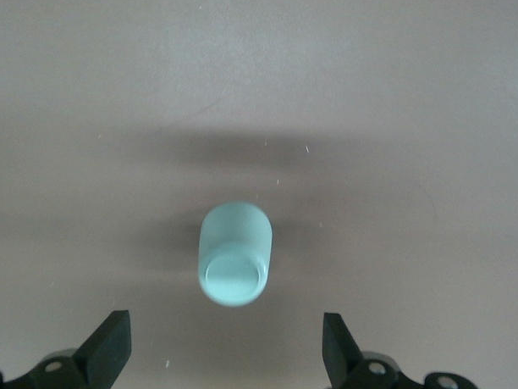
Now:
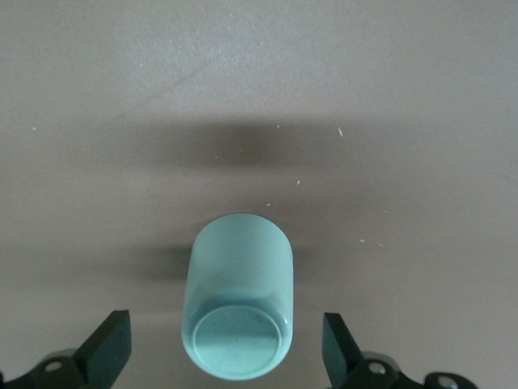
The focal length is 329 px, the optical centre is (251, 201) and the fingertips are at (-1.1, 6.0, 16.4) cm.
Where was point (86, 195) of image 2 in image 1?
[126, 184]
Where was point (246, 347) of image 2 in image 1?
[238, 281]
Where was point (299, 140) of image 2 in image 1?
[289, 151]
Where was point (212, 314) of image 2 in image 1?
[218, 260]
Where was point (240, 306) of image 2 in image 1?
[236, 254]
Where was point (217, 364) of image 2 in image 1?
[220, 292]
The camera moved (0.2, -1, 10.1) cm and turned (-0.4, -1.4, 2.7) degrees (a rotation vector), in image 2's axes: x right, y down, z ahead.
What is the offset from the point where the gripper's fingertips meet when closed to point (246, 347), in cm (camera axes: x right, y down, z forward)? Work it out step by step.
Same point in image 1: (238, 281)
Lens distortion: small
With the camera's turn undone = (238, 281) rotated by (0.4, 1.4, -2.7) degrees = (250, 279)
Parallax in y = 279 - 347 = -68 px
Pixels from centre = 279 - 201 = 78 px
Depth = (focal length * move down - pixels from centre * move ahead) / parallax = (329 * (-1) - 78 * 10.1) / (-68) = (-329 - 787.8) / (-68) = -1116.8 / (-68) = 16.4 cm
Right of the camera = (x - centre x) * depth / focal length = (246 - 251) * 16.4 / 329 = -0.2 cm
Down from the camera = (y - centre y) * depth / focal length = (347 - 201) * 16.4 / 329 = 7.3 cm
Offset = (right, down, depth) - fingertips = (-0.2, 7.3, 16.4) - (-1.1, 6.0, 16.4) = (0.9, 1.3, 0.0) cm
Would the fingertips close on that exact spot? maybe
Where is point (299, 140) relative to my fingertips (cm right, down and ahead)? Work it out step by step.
Same point in image 1: (289, 151)
Lens distortion: small
With the camera's turn undone = (289, 151) rotated by (0.4, 1.4, -2.7) degrees = (295, 147)
Parallax in y = 147 - 140 = 7 px, too small to triangulate
Depth by eye ≈ 21.3 cm
Right of the camera = (x - centre x) * depth / focal length = (299 - 251) * 21.3 / 329 = 3.1 cm
Down from the camera = (y - centre y) * depth / focal length = (140 - 201) * 21.3 / 329 = -3.9 cm
Offset = (right, down, depth) - fingertips = (3.1, -3.9, 21.3) - (-1.1, 6.0, 16.4) = (4.2, -9.9, 4.9) cm
Would the fingertips close on that exact spot? no
